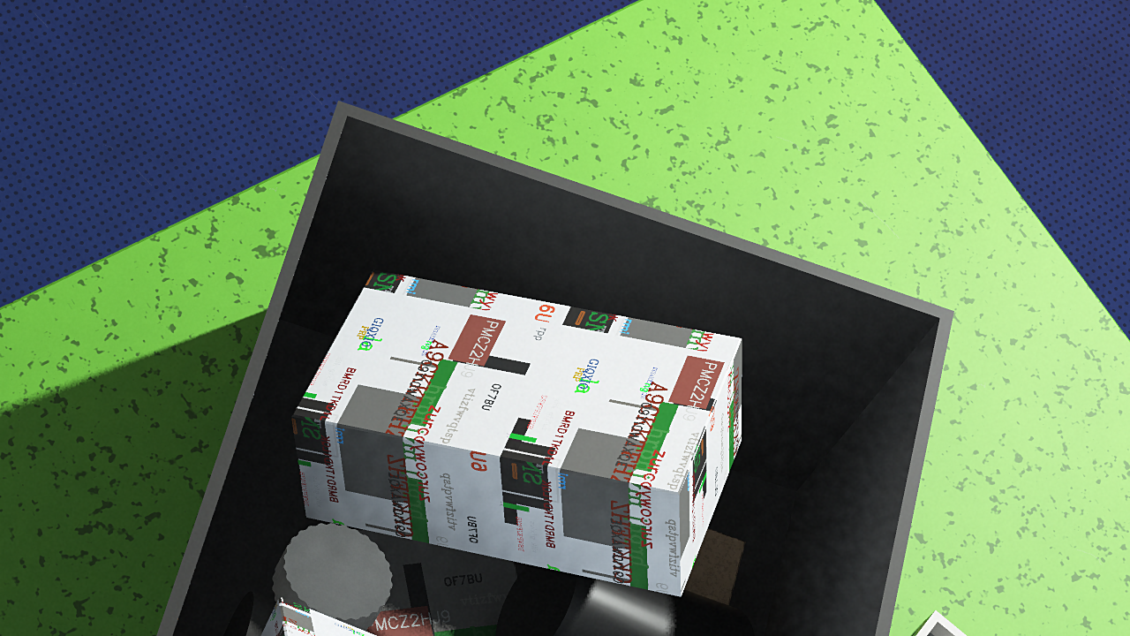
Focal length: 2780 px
> What's the range from the camera to the cap seen at (335,574)? Report lengths in centimetres. Digits only.
124
> In this image, is the spot at (18,520) over 73 cm away from the camera? Write 1 for yes and 0 for no.
1
> The spot at (923,584) further away than the box seen at (522,430)? Write 1 for yes and 0 for no.
1
> I'd like the distance from the camera to the spot at (647,607). Report lengths in centimetres. Digits only.
132
> What's the range from the camera to the spot at (218,569)? Report lengths in centimetres. Digits only.
138
> Which one is more distant from the lens: the spot at (636,573) or the spot at (64,376)?
spot at (64,376)
